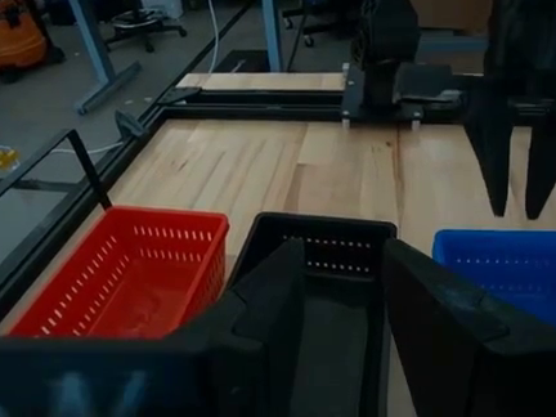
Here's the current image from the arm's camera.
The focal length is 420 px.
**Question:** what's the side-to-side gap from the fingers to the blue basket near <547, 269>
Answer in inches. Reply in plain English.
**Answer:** The lateral offset of the blue basket near <547, 269> from the gripper fingertips is 6.7 in right.

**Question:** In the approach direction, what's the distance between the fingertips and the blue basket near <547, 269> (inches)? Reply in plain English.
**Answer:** The forward distance from the fingertips along the gripper's axis to the blue basket near <547, 269> is 7.2 in.

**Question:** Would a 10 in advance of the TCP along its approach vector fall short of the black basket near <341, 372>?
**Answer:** nope

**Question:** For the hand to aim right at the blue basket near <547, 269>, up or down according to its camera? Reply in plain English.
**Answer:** In the camera picture, the jaws need to travel toward the blue basket near <547, 269> by going down.

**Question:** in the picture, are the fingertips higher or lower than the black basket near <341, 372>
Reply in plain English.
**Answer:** The fingertips are higher in the picture.

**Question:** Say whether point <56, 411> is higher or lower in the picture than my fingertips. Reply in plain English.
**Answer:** Point <56, 411> is lower in the picture.

